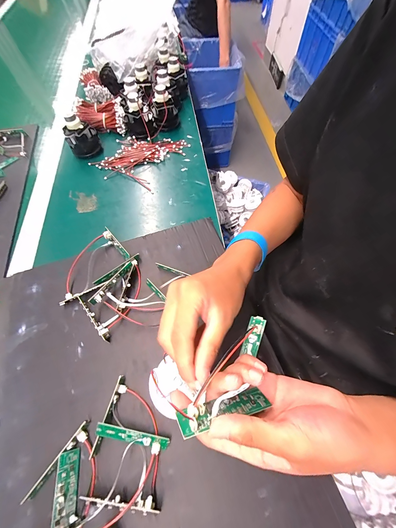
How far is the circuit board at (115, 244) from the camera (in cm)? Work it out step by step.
Endpoints: (104, 231), (128, 259)
Physical size ≈ 6.4 cm
Apparent size = √((128 - 104)² + (259 - 231)²) = 37 px
Focal length ≈ 220 px
Distance = focal length · physical size / apparent size = 220 · 6.4 / 37 = 38.1 cm
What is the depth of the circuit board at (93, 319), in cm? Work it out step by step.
Endpoints: (81, 295), (109, 342)
Physical size ≈ 8.1 cm
Apparent size = √((109 - 81)² + (342 - 295)²) = 55 px
Distance = focal length · physical size / apparent size = 220 · 8.1 / 55 = 32.4 cm
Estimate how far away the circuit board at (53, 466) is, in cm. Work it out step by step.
Endpoints: (88, 419), (22, 504)
Physical size ≈ 12.1 cm
Apparent size = √((88 - 22)² + (504 - 419)²) = 108 px
Distance = focal length · physical size / apparent size = 220 · 12.1 / 108 = 24.6 cm
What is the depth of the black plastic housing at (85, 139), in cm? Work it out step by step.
Endpoints: (72, 114), (90, 158)
Physical size ≈ 11.1 cm
Apparent size = √((90 - 72)² + (158 - 114)²) = 48 px
Distance = focal length · physical size / apparent size = 220 · 11.1 / 48 = 50.9 cm
